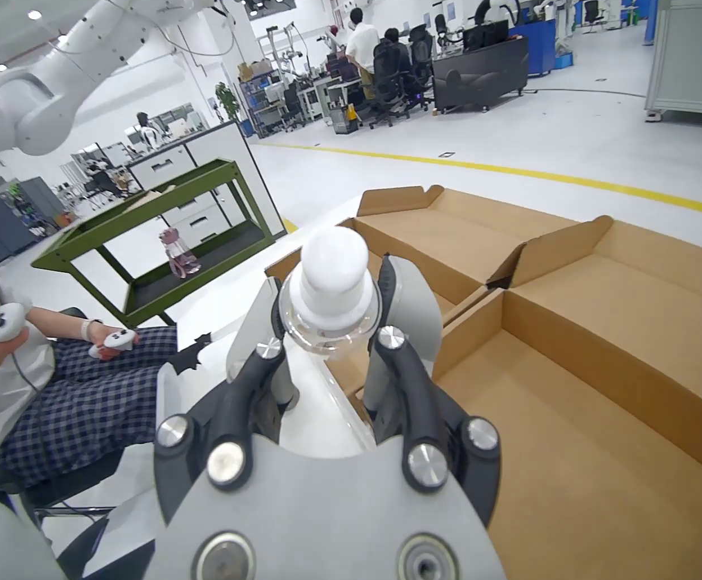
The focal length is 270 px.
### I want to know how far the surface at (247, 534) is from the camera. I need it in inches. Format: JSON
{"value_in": 1.9}

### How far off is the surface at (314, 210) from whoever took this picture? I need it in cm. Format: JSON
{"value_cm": 236.8}

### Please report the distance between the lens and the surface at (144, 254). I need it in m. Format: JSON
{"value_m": 2.732}

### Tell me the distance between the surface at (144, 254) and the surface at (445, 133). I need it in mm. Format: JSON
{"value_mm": 3548}

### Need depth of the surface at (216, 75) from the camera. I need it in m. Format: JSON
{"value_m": 5.129}

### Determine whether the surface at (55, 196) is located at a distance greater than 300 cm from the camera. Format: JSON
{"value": true}

